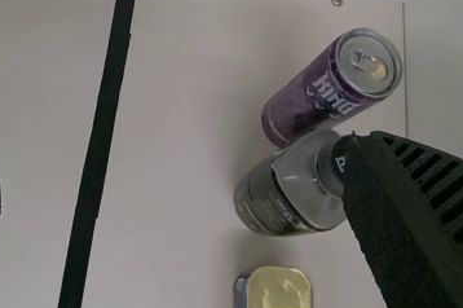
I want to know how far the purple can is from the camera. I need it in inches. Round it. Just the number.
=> 14
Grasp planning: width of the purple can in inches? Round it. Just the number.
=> 2
